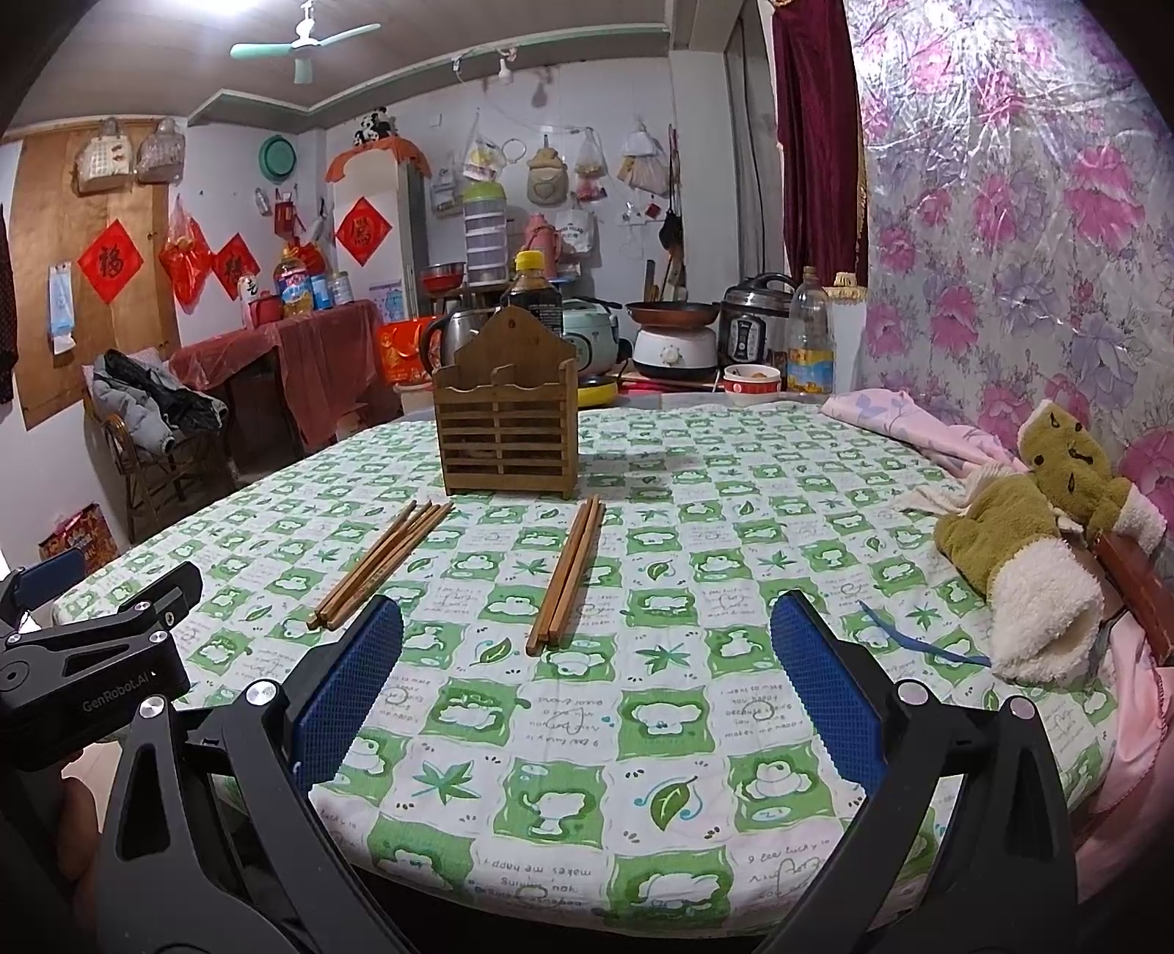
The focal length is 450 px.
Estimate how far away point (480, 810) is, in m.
0.14
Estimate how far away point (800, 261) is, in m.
1.10
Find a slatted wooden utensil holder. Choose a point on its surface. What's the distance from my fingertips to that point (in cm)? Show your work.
Where the fingertips would meet: at (591, 594), depth ≈ 12.9 cm
Slatted wooden utensil holder: at (507, 398), depth ≈ 44.6 cm
Forward = object depth − fingertip depth = 44.6 − 12.9 = 31.7 cm
Right of the fingertips ≈ -8.1 cm
Down from the fingertips ≈ -10.8 cm
Total distance = √(forward² + right² + down²) = √(31.7² + (-8.1)² + (-10.8)²) = 34.5 cm
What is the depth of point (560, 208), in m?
2.37
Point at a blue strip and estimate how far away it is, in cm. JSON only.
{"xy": [894, 634], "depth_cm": 22.4}
